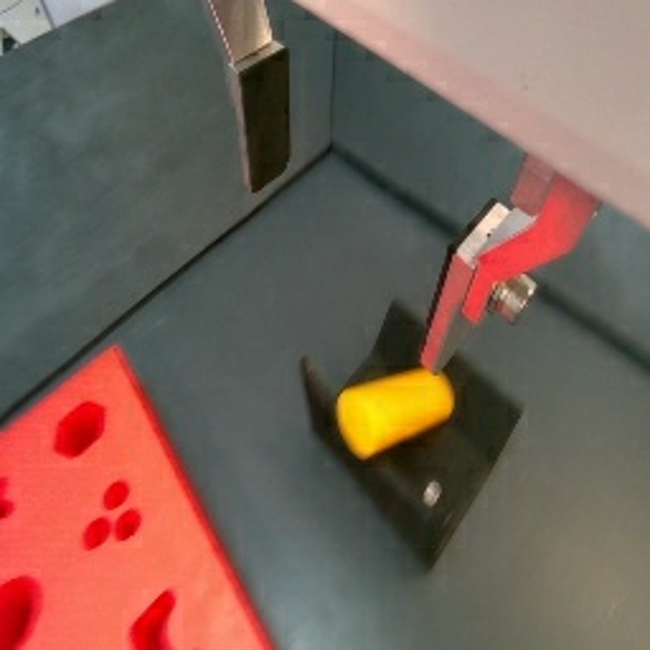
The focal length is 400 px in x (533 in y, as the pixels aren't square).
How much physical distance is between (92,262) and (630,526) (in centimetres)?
48.2

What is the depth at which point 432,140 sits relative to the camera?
43.3 cm

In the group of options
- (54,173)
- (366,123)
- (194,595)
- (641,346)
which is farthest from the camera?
(366,123)

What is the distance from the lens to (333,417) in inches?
10.81

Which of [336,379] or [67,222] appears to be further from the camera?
[67,222]

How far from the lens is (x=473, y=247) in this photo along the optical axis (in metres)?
0.10

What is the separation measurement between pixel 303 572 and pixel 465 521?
12.0 cm

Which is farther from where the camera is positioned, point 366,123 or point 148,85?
point 366,123

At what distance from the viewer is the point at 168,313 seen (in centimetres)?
41.0

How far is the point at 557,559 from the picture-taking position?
267mm

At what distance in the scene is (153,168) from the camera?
0.42m

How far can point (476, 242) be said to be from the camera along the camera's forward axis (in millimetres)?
102

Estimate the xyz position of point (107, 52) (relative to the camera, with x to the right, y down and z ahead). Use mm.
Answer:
(-211, -209, 397)

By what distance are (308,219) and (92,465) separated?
28.7 centimetres

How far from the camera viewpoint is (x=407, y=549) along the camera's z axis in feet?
0.92

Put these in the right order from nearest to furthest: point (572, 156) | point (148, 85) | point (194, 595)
1. point (572, 156)
2. point (194, 595)
3. point (148, 85)

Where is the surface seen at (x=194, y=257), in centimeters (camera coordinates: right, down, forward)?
(-13.6, -5.8, 43.7)

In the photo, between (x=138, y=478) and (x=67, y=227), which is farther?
(x=67, y=227)

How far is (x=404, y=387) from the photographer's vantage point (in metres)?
0.28

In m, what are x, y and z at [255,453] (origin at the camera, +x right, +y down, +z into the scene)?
(-0.051, 0.077, 0.327)

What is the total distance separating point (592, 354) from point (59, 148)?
1.675 feet

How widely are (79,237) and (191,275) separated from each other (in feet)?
0.36

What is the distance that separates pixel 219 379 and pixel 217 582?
0.509 ft
